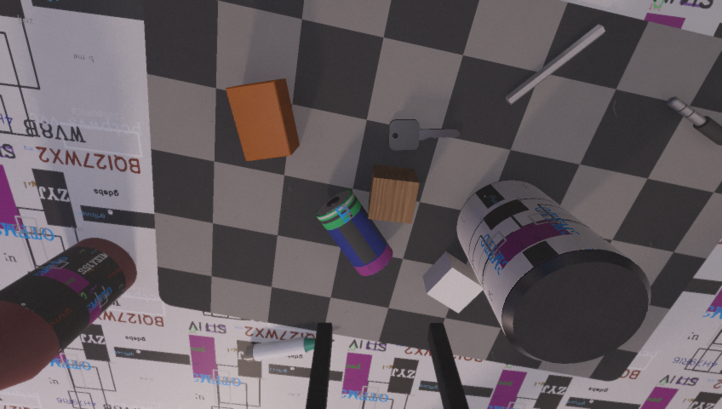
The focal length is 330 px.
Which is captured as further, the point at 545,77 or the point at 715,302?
the point at 715,302

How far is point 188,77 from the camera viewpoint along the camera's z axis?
234mm

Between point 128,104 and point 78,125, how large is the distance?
0.148 feet

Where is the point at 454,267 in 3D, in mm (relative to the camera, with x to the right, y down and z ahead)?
(74, 50, 265)

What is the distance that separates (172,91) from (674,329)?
1.567 ft

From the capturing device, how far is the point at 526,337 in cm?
17.6

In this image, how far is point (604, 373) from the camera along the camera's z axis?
1.097ft

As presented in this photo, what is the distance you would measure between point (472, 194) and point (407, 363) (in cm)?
19.1

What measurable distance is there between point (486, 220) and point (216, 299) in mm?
249

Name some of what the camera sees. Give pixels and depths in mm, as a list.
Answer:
- battery (355, 233): 242 mm
- cube (392, 193): 230 mm
- can (550, 275): 160 mm
- key (414, 134): 241 mm
- block (264, 119): 213 mm
- marker (279, 348): 315 mm

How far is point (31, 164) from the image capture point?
0.264 m

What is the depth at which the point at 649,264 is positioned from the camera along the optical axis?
283 mm

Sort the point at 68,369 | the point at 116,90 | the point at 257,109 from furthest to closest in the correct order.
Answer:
the point at 68,369, the point at 116,90, the point at 257,109

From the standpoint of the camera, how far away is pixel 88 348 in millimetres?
342

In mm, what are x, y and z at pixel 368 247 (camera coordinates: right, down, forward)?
(5, 32, 247)

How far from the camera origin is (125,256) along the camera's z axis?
291 mm

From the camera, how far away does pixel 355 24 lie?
0.218 m
